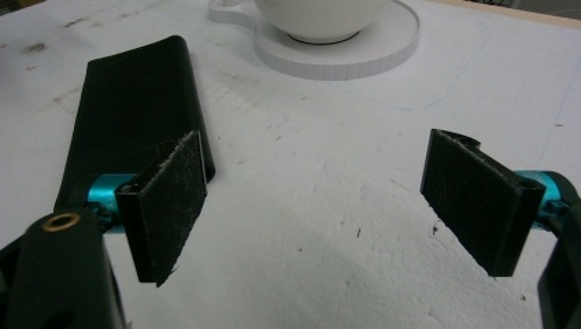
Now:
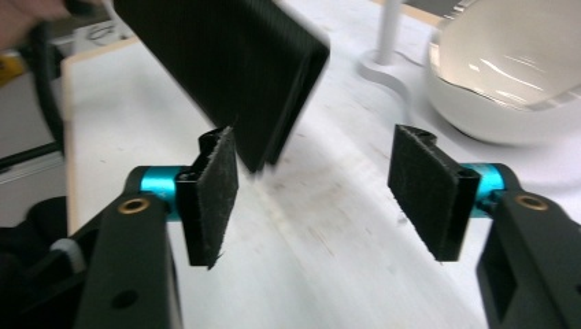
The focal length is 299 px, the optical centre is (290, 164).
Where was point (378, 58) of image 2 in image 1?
[225, 1]
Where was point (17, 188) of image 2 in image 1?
out of view
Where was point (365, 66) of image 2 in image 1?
[213, 10]
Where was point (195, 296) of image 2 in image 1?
hidden
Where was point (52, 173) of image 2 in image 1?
out of view
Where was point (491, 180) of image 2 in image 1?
on the gripper
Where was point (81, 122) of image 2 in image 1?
out of view
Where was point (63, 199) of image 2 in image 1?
out of view
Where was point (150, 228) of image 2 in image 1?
on the gripper
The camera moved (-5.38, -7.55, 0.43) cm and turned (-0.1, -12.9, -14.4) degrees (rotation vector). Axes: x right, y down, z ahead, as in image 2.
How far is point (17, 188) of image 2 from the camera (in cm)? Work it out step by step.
Match in image 1: out of view, so can't triangulate
Depth by eye ≈ 132.2 cm
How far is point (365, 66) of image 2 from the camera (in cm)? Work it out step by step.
Match in image 1: (213, 10)
Lens distortion: small
With the camera's turn undone = (213, 10) rotated by (0.1, 12.9, 14.4) degrees = (321, 6)
Parallax in y = 6 − 66 = -60 px
Pixels from centre = 6 − 164 = -158 px
Depth = (focal length × move down − pixels from centre × move ahead) / parallax = (299 × (-7.55) − (-158) × 0.43) / (-60) = (-2257.45 − (-67.94)) / (-60) = -2189.51 / (-60) = 36.5 cm
